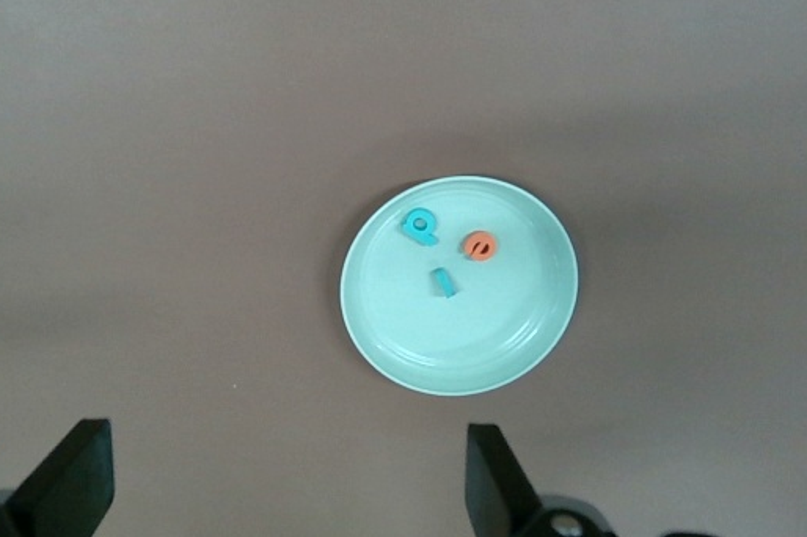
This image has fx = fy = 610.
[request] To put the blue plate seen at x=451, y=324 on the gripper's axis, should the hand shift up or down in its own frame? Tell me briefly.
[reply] You'd move down.
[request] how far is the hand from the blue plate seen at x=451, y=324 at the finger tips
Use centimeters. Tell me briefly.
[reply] About 39.2 cm.
